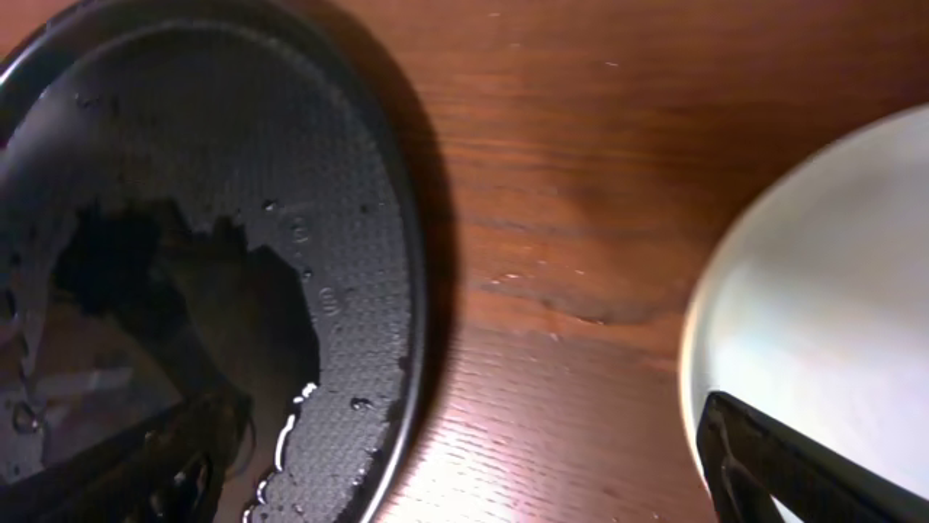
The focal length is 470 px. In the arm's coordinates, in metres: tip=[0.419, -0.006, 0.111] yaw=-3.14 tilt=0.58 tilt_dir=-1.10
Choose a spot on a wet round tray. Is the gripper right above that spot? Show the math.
Wet round tray: pixel (198, 143)
Where the gripper would land: (537, 358)
Gap right in the picture ≈ -0.191 m
Gap up in the picture ≈ 0.113 m
Picture right, in the arm's axes = (cos(yaw), sin(yaw)) = (cos(-3.14), sin(-3.14)) = (-1.000, -0.002)
Picture up, in the arm's axes = (-sin(yaw), cos(yaw)) = (0.002, -1.000)
Move = gap right * picture right + gap up * picture up = -0.191 * (-1.000, -0.002) + 0.113 * (0.002, -1.000) = (0.191, -0.113) m
Target = tip + move = (0.419, -0.006) + (0.191, -0.113) = (0.610, -0.119) m
Distance to move = sqrt(0.191^2 + (-0.113)^2) = 0.222 m
Lined up (within 0.02 m)? 0.222 >= 0.02, so no
